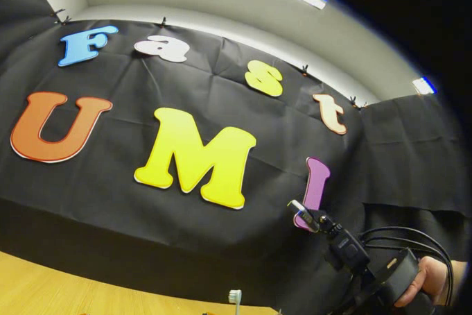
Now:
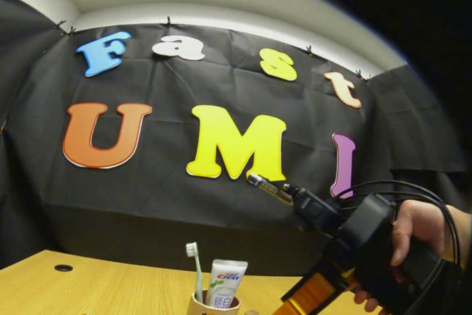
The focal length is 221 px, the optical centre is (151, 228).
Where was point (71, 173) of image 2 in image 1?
[12, 163]
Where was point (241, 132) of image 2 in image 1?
[204, 143]
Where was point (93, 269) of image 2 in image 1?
[16, 270]
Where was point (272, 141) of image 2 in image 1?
[237, 156]
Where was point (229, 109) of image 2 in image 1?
[196, 117]
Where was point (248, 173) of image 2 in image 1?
[203, 188]
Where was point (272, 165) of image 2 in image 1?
[232, 183]
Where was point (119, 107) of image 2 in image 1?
[79, 100]
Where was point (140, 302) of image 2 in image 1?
out of view
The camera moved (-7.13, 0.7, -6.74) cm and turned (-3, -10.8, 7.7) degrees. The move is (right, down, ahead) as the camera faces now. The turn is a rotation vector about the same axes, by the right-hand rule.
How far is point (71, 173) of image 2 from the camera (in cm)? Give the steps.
In image 1: (12, 163)
Lens distortion: too large to triangulate
Depth by eye: about 64.9 cm
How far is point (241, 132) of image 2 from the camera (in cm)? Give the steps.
In image 1: (204, 143)
Lens distortion: too large to triangulate
Depth by eye: about 63.0 cm
